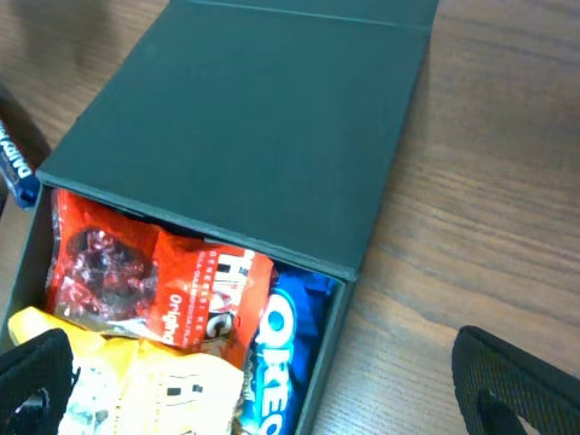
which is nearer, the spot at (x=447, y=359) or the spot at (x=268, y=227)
spot at (x=268, y=227)

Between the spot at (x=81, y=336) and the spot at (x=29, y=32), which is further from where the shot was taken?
spot at (x=29, y=32)

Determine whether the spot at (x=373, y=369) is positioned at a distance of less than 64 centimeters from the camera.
Yep.

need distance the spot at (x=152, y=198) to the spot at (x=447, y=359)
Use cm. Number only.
20

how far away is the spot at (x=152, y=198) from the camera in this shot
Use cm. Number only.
21

